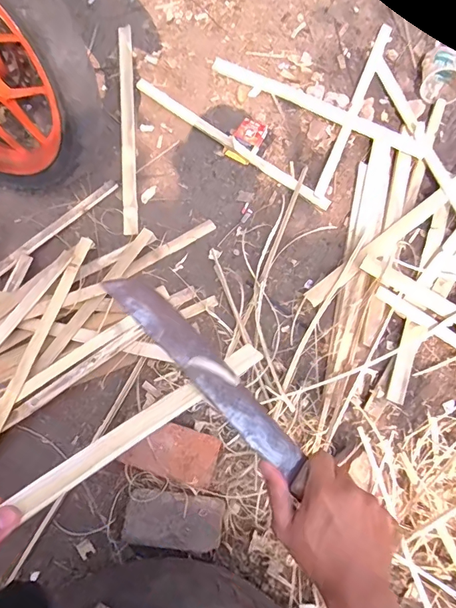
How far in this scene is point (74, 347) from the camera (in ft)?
2.549

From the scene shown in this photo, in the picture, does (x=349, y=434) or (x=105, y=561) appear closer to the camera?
(x=105, y=561)

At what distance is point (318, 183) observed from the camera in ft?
2.989

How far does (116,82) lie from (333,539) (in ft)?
3.365

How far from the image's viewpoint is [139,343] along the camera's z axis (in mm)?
763

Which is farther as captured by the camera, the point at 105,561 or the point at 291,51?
the point at 291,51

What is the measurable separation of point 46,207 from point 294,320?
57.5 cm

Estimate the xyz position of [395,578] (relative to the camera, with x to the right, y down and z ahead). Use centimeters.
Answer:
(28.5, 46.5, 71.0)

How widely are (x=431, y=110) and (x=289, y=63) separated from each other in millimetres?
356

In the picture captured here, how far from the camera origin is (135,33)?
1027mm

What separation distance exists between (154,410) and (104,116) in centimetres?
79.3

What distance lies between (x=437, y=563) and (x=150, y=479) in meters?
0.499

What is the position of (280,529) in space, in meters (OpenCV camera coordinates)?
(0.048, 0.206, 0.383)

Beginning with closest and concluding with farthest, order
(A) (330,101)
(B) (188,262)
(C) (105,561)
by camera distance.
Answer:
(C) (105,561) → (B) (188,262) → (A) (330,101)

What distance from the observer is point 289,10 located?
1.080 meters

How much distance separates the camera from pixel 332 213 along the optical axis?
90.4 centimetres

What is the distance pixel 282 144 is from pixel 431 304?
473 mm

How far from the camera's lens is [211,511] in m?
0.692

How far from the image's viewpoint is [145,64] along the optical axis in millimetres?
1005

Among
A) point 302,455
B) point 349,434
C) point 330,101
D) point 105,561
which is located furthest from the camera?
point 330,101

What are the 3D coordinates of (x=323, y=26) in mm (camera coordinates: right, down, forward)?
(245, -710, 1073)

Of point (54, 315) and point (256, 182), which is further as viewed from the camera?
point (256, 182)

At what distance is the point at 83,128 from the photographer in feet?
2.277
